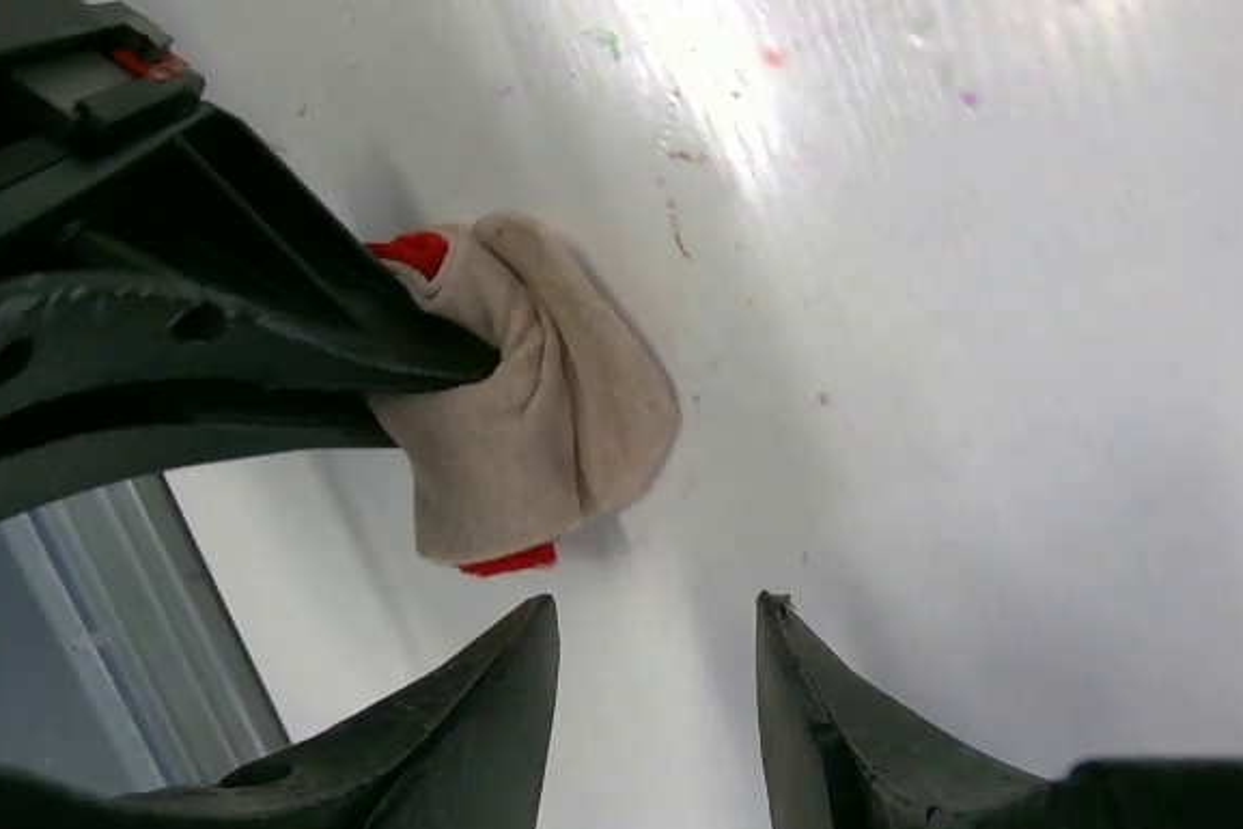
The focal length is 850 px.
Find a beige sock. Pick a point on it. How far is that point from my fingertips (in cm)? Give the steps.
Where the fingertips would meet: pixel (652, 617), depth ≈ 14.9 cm
Beige sock: pixel (543, 446), depth ≈ 19.8 cm
Ahead = object depth - fingertip depth = 19.8 - 14.9 = 4.9 cm
Right of the fingertips ≈ -2.7 cm
Down from the fingertips ≈ -3.4 cm
Total distance = √(ahead² + right² + down²) = √(4.9² + (-2.7)² + (-3.4)²) = 6.5 cm
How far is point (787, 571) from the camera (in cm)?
21.2
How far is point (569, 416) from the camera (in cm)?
20.8
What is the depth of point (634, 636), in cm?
23.7
